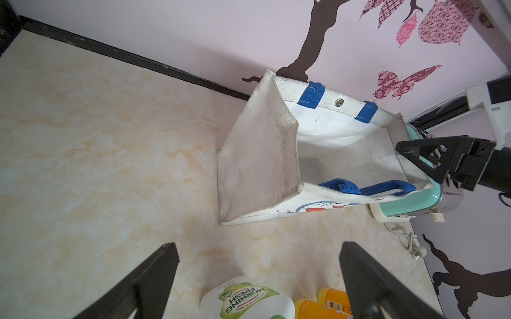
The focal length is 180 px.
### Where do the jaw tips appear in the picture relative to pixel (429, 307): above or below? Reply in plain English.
The jaw tips appear above pixel (429, 307) in the picture.

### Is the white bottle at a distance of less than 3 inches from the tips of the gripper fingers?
No

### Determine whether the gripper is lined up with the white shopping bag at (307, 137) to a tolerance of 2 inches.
No

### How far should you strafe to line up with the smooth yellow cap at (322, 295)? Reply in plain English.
5.5 inches right, more or less.

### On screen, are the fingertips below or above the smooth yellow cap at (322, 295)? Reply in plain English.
The fingertips appear above the smooth yellow cap at (322, 295) in the photo.

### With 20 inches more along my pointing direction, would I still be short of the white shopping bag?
No

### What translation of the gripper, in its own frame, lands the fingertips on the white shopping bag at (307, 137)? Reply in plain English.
You'd move 4.1 inches right, 2.0 inches down and 10.9 inches forward.

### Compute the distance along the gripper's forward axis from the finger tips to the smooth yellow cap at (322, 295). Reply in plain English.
The smooth yellow cap at (322, 295): 5.9 inches.

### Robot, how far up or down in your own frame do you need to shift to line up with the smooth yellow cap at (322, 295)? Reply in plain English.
Nudge it 13.4 inches down.

